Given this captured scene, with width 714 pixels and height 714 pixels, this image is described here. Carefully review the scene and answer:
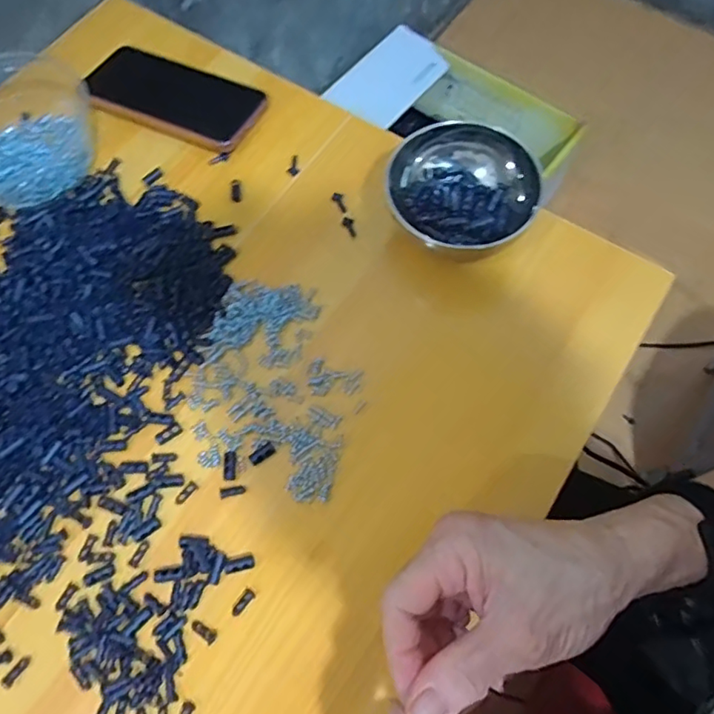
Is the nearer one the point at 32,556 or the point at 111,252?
the point at 32,556

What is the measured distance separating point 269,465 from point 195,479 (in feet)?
0.166

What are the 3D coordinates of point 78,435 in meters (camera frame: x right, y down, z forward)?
(-0.190, 0.053, 0.388)

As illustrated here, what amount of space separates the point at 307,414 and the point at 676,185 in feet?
3.661

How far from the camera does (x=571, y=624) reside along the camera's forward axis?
239mm

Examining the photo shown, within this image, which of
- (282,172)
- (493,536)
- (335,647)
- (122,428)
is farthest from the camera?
(282,172)

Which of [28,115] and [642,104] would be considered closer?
[28,115]

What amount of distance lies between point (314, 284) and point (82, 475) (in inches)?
8.16

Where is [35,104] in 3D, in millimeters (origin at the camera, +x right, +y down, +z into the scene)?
(-292, -229, 506)

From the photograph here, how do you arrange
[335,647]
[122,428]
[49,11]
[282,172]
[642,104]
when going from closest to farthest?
[335,647] < [122,428] < [282,172] < [49,11] < [642,104]

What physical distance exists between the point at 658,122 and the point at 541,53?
31.8cm

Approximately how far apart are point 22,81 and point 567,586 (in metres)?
0.605

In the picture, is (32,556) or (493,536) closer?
(493,536)

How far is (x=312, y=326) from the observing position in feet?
1.360

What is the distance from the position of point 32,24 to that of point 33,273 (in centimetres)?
27.9

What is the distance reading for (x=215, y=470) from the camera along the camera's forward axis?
1.247 ft

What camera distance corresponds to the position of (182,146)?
0.484 meters

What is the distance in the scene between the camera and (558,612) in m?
0.238

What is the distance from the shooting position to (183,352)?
1.354ft

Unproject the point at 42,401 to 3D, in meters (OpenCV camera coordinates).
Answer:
(-0.218, 0.031, 0.395)

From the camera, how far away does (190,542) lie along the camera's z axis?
364mm

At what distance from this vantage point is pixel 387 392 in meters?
0.403

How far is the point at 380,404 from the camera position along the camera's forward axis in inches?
15.68
